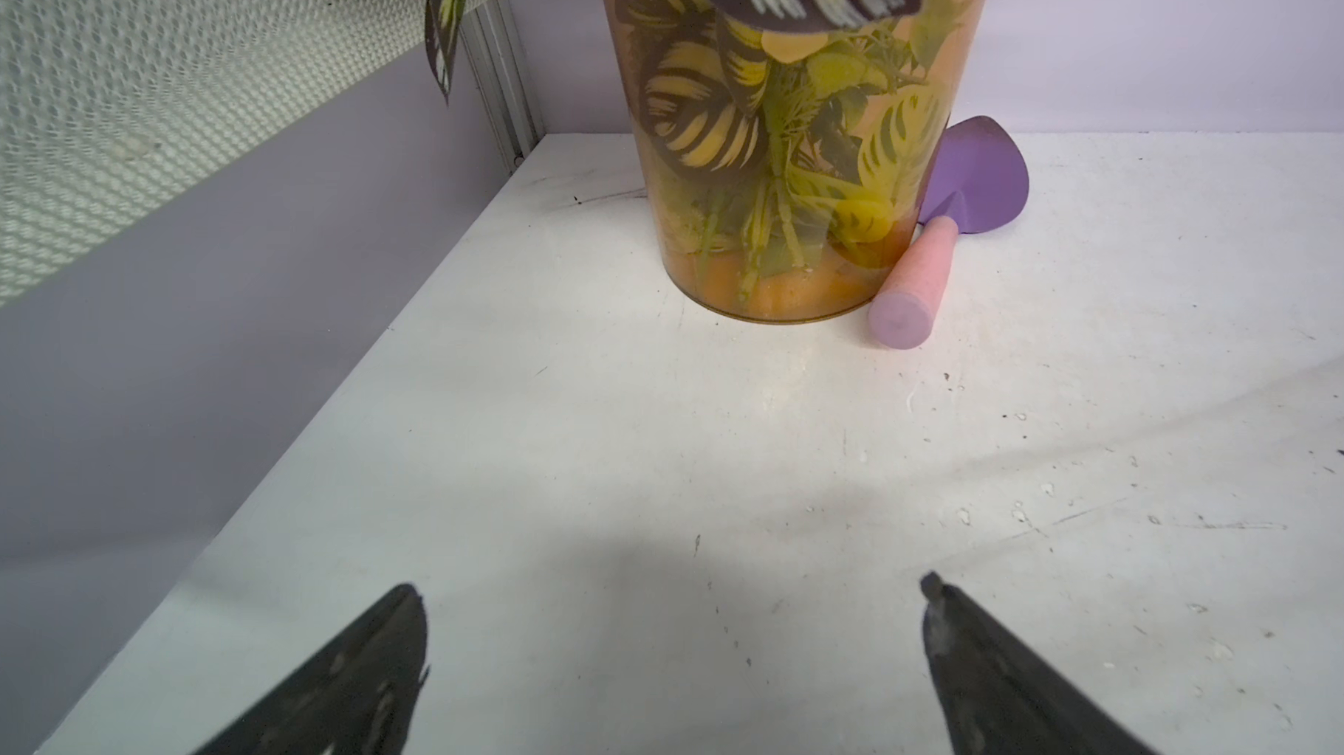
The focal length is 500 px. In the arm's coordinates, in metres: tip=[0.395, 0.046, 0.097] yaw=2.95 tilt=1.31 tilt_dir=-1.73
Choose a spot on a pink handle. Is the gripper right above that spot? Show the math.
Pink handle: at (916, 277)
Spot straight below the gripper: (713, 727)
Offset right in the image ≈ 0.100 m
Offset up in the image ≈ 0.144 m
Image right, in the arm's axes = (cos(yaw), sin(yaw)) = (cos(2.95), sin(2.95)) = (-0.982, 0.190)
Image up, in the arm's axes = (-sin(yaw), cos(yaw)) = (-0.190, -0.982)
Move = offset right × image right + offset up × image up = 0.100 × (-0.982, 0.190) + 0.144 × (-0.190, -0.982) = (-0.126, -0.122) m
New position = tip + move = (0.395, 0.046) + (-0.126, -0.122) = (0.269, -0.076) m
Distance to move = √((-0.126)² + (-0.122)²) = 0.175 m
Lined up (within 0.02 m)? 0.175 ≥ 0.02, so no
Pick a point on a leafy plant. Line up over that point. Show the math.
Leafy plant: at (780, 149)
Spot straight below the gripper: (713, 727)
Offset right in the image ≈ 0.042 m
Offset up in the image ≈ 0.161 m
Image right, in the arm's axes = (cos(yaw), sin(yaw)) = (cos(2.95), sin(2.95)) = (-0.982, 0.190)
Image up, in the arm's axes = (-sin(yaw), cos(yaw)) = (-0.190, -0.982)
Move = offset right × image right + offset up × image up = 0.042 × (-0.982, 0.190) + 0.161 × (-0.190, -0.982) = (-0.072, -0.150) m
New position = tip + move = (0.395, 0.046) + (-0.072, -0.150) = (0.323, -0.104) m
Distance to move = √((-0.072)² + (-0.150)²) = 0.166 m
Lined up before the move (within 0.02 m)? 0.166 ≥ 0.02, so no
